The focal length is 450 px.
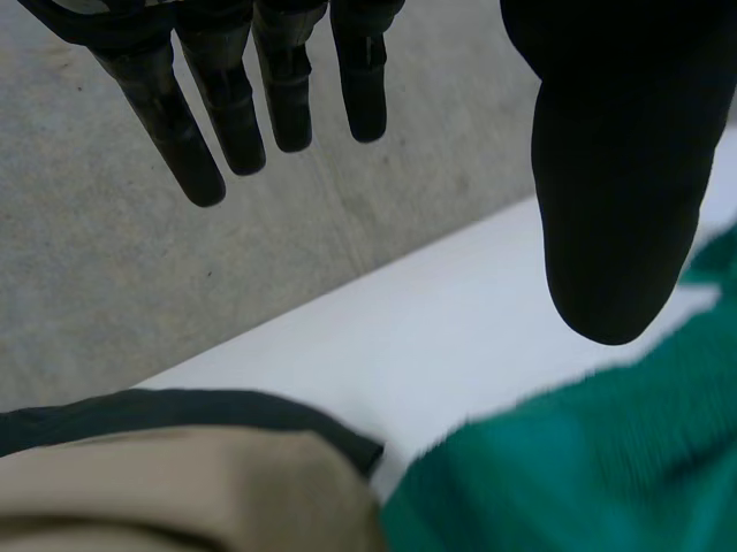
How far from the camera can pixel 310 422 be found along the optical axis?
1.058 feet

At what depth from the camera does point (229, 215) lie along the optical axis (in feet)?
2.083

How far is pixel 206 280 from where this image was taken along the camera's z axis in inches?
25.26

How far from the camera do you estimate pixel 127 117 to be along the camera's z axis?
0.571 metres

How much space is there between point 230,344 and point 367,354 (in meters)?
0.273

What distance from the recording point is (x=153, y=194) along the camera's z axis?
598 mm

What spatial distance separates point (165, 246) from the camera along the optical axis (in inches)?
24.20

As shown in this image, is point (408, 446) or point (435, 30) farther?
point (435, 30)

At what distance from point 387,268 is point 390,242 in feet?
0.152

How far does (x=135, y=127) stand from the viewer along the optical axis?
1.886 feet

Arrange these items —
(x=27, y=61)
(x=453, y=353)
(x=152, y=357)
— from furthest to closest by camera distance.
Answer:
(x=152, y=357) > (x=27, y=61) > (x=453, y=353)

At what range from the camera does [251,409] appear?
13.23 inches

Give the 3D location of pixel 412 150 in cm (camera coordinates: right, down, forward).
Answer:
(6.7, -20.3, 70.6)

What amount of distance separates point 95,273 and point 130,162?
15.3 centimetres

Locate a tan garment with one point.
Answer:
(172, 495)

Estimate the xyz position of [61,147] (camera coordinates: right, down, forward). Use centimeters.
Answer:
(-38.1, -16.4, 55.4)

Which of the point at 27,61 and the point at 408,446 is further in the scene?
the point at 27,61

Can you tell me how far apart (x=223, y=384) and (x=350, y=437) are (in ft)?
0.846
